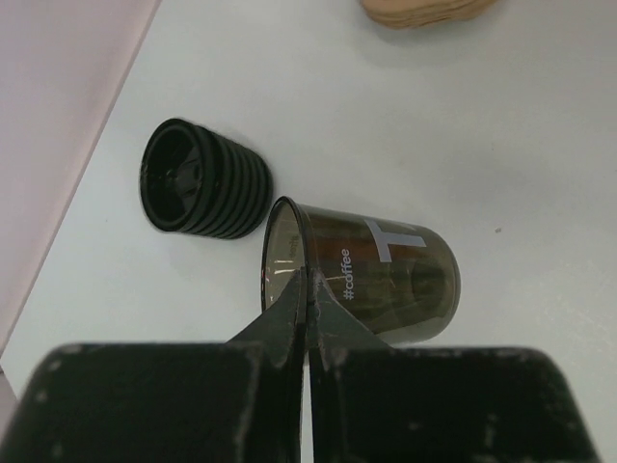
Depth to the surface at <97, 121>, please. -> 19 inches.
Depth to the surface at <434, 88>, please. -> 11 inches.
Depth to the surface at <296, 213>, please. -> 6 inches.
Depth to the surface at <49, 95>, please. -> 17 inches.
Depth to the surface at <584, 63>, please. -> 10 inches.
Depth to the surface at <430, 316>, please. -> 7 inches.
